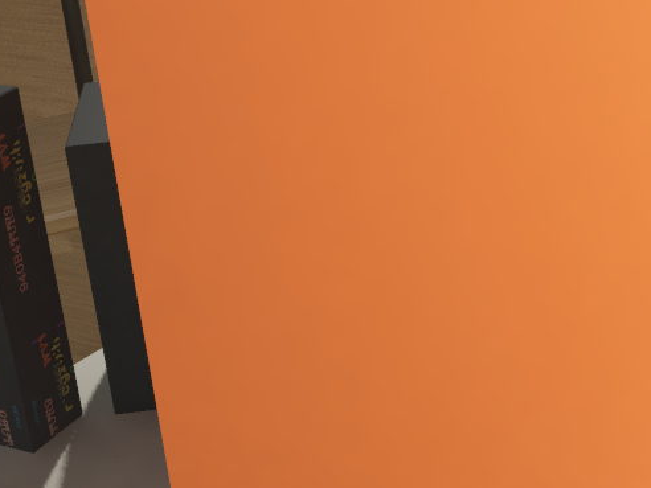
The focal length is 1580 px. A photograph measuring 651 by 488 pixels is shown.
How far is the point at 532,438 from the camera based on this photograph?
1.607 ft

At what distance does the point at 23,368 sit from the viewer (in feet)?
2.647

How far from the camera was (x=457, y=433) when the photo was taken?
488mm

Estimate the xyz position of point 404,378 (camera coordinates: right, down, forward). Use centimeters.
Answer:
(2.4, 4.1, 47.9)

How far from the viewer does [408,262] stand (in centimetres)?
46.3

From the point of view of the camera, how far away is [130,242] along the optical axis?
1.499 ft

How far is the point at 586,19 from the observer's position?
43.5 cm

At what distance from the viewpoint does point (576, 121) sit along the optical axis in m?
0.447

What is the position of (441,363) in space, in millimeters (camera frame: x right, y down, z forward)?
(35, 36, 477)

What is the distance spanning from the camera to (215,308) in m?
0.467

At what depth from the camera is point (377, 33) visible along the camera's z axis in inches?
17.09
